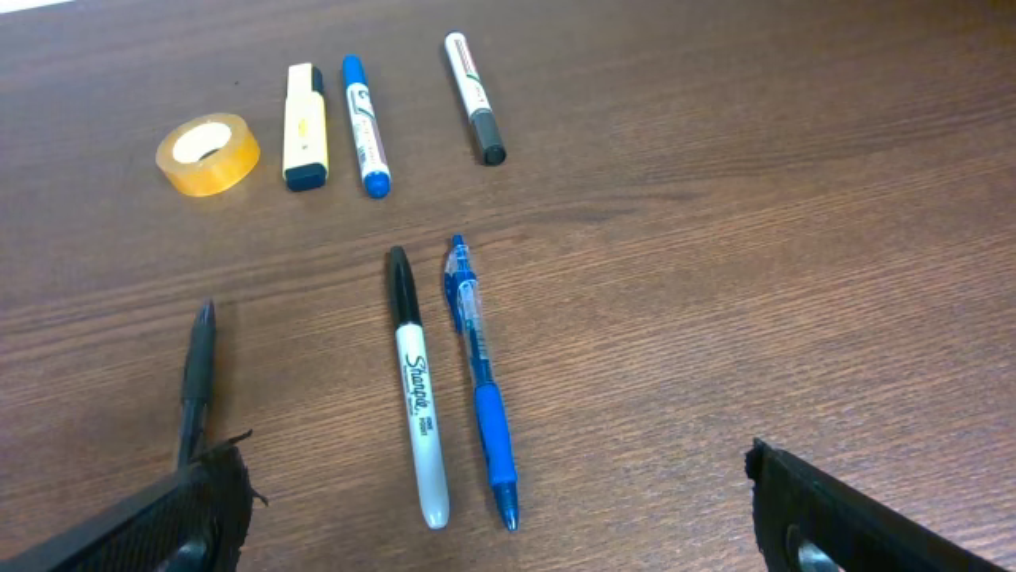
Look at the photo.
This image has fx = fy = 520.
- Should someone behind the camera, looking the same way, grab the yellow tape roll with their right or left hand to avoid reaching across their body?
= left
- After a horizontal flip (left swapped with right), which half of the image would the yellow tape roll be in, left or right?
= right
